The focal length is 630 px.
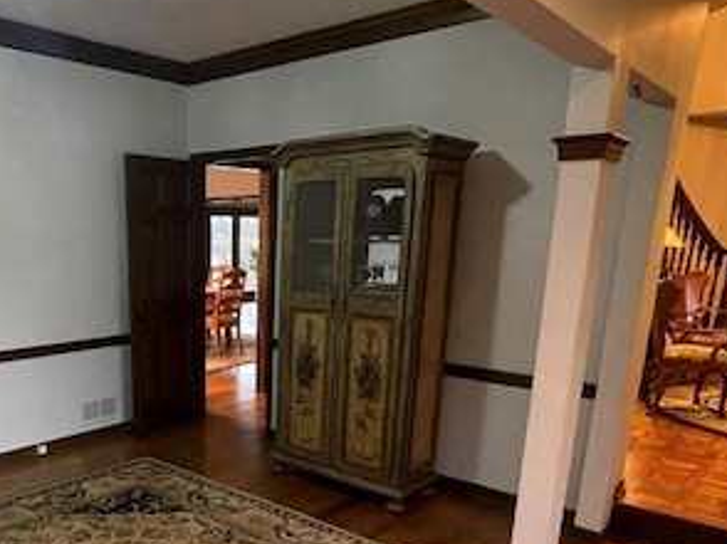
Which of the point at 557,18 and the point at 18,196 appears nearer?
the point at 557,18

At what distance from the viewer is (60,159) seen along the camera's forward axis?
387 cm

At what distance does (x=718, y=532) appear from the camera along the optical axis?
3.13m

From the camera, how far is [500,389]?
3.61 meters

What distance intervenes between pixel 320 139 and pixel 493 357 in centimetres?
148

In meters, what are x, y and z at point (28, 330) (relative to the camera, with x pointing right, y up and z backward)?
(-2.13, -0.34, -3.67)

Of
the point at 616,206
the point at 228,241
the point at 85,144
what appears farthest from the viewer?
the point at 228,241

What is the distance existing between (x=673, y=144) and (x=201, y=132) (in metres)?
2.88

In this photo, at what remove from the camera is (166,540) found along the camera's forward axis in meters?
2.73

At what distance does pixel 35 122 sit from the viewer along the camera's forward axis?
3711 mm

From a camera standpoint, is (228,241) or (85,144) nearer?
(85,144)

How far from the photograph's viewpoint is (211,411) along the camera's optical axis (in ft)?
16.5

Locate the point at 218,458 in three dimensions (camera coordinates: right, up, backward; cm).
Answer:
(-95, -123, -394)

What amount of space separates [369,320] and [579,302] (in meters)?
1.25

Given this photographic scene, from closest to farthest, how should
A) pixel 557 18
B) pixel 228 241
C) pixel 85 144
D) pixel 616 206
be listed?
pixel 557 18 < pixel 616 206 < pixel 85 144 < pixel 228 241

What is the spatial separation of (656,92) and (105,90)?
3047mm

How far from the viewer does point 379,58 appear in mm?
3903

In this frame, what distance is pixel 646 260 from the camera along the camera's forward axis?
3185 millimetres

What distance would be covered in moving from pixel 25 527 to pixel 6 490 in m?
0.54

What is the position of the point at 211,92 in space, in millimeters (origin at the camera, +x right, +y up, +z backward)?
(-1110, 1229, -4613)

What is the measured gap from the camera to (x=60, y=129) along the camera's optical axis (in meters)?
3.86

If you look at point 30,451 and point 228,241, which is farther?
point 228,241

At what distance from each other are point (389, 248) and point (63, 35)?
234cm
